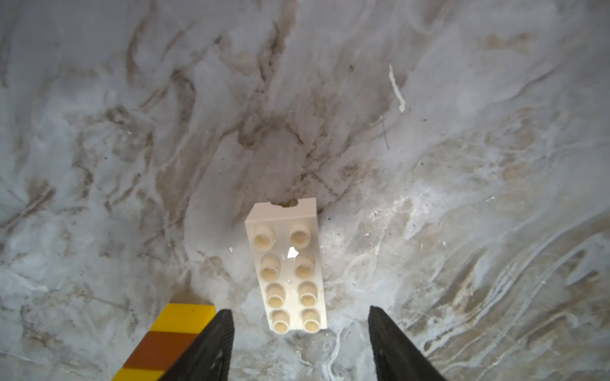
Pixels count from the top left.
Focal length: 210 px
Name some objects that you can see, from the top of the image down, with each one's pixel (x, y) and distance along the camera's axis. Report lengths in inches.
1. white toy brick: [284, 243]; 3.8 in
2. yellow and brown block: [178, 325]; 5.0 in

